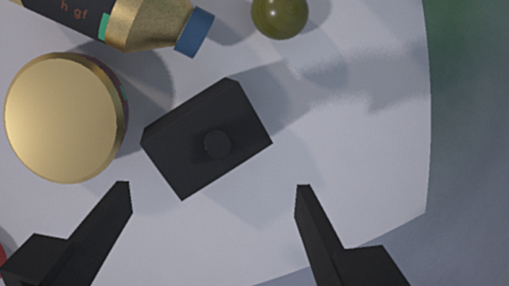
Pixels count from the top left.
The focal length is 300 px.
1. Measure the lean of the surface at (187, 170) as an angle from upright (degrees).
90
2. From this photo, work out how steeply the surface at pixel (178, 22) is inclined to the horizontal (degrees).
33
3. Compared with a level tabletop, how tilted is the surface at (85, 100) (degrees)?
0
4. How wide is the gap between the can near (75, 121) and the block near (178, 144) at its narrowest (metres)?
0.011
